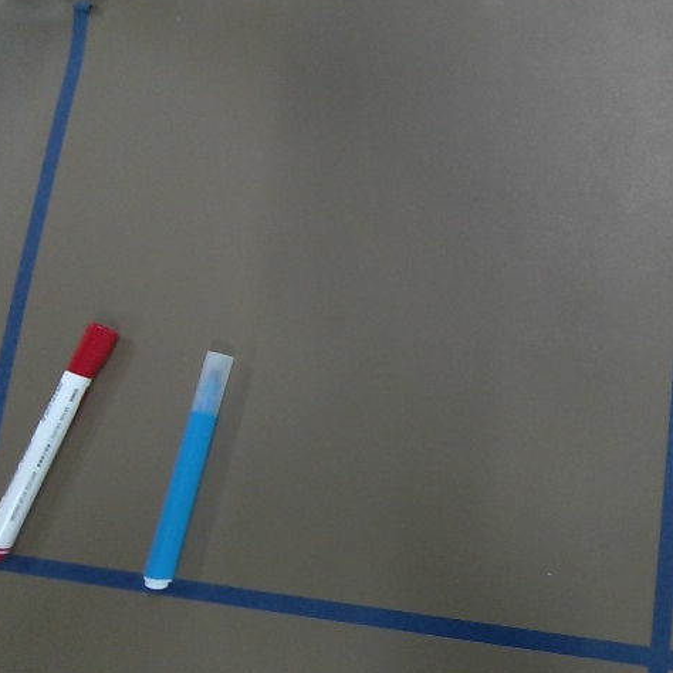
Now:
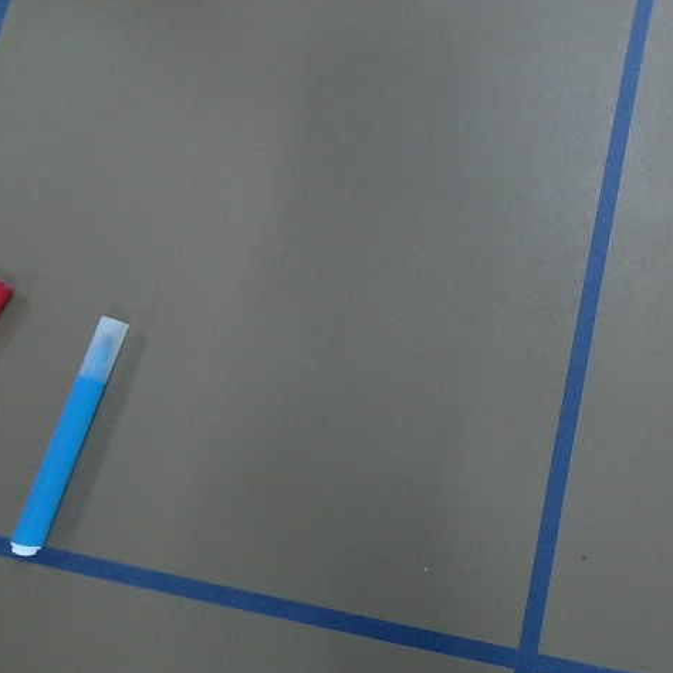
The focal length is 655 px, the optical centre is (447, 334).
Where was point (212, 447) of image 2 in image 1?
[326, 469]
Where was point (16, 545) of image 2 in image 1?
[148, 580]
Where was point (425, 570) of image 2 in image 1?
[549, 575]
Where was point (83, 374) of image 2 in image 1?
[195, 409]
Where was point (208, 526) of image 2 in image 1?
[330, 546]
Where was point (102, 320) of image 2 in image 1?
[208, 355]
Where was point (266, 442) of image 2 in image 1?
[378, 460]
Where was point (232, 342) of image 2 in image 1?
[334, 364]
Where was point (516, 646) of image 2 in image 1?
[647, 644]
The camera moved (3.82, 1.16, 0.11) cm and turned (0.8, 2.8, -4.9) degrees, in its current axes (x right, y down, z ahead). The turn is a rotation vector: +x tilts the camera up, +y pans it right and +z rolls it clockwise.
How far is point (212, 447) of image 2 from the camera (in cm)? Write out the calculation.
Same point in image 1: (326, 469)
Lens distortion: small
Without the rotation = (326, 469) rotated by (-0.8, -2.8, 4.9) degrees = (281, 468)
Parallax in x = 281 - 212 = 69 px
Pixels from centre = 281 - 447 = -166 px
Depth = (focal length * move right - pixels from centre * move ahead) / parallax = (655 * 3.82 - (-166) * 0.11) / 69 = (2502.1 - (-18.26)) / 69 = 2520.36 / 69 = 36.5 cm
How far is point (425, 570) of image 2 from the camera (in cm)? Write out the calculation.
Same point in image 1: (549, 575)
Lens distortion: small
Without the rotation = (549, 575) rotated by (-0.8, -2.8, 4.9) degrees = (496, 591)
Parallax in x = 496 - 425 = 71 px
Pixels from centre = 496 - 447 = 49 px
Depth = (focal length * move right - pixels from centre * move ahead) / parallax = (655 * 3.82 - 49 * 0.11) / 71 = (2502.1 - 5.39) / 71 = 2496.71 / 71 = 35.2 cm
